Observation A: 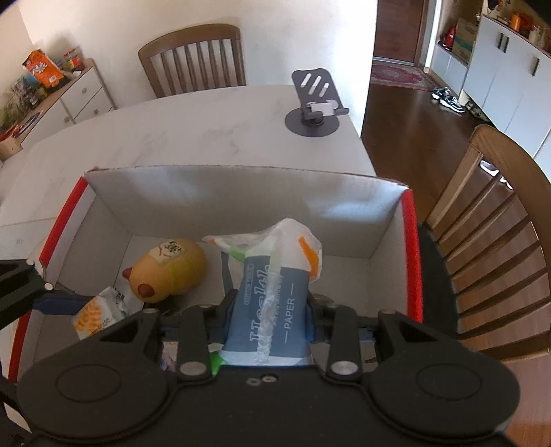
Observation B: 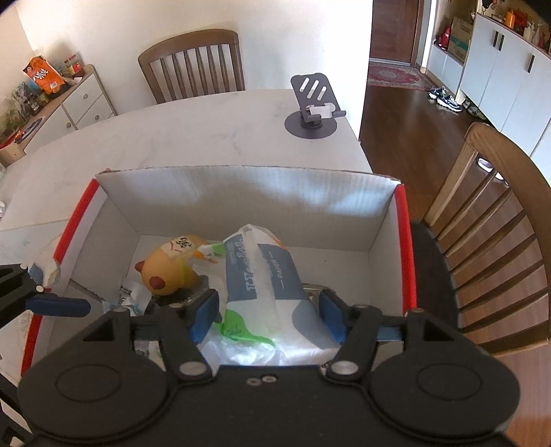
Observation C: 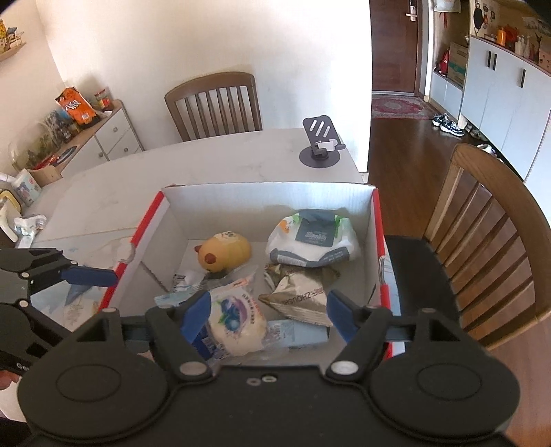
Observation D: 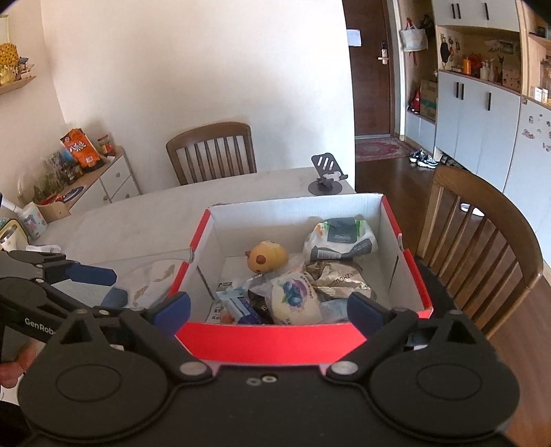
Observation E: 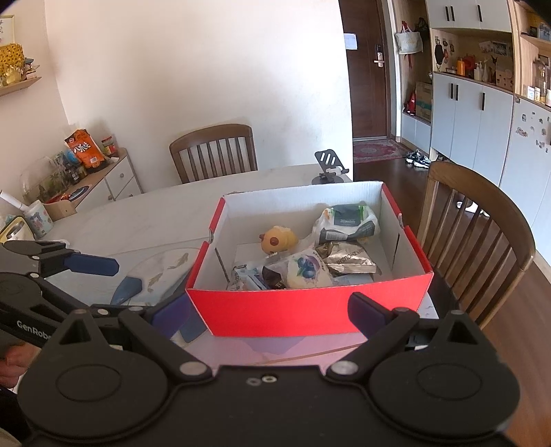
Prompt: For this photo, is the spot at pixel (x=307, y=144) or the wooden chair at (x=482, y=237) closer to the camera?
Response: wooden chair at (x=482, y=237)

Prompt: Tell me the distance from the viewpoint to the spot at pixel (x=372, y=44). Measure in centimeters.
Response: 217.9

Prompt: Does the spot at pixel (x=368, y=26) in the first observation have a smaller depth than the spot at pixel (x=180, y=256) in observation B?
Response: no

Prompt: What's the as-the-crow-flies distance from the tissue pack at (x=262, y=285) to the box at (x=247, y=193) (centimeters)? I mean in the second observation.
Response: 11.5

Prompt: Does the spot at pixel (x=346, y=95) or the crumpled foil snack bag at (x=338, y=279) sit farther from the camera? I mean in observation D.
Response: spot at pixel (x=346, y=95)

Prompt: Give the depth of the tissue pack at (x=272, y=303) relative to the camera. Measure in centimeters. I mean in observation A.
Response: 10.4

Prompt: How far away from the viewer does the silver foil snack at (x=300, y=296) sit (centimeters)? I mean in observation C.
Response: 26.1

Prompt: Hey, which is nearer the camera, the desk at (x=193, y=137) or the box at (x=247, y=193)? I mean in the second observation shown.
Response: box

